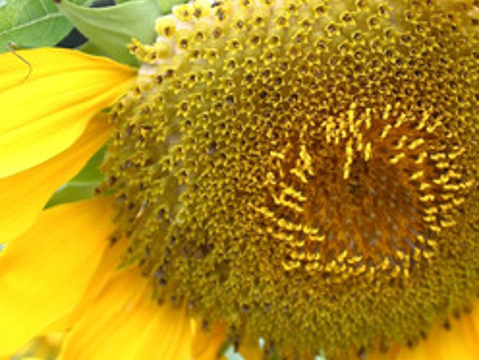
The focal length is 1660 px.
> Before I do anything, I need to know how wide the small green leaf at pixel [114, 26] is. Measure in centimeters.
1.7 centimeters
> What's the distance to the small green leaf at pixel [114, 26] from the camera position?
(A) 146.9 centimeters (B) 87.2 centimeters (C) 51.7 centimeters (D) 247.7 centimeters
(C) 51.7 centimeters
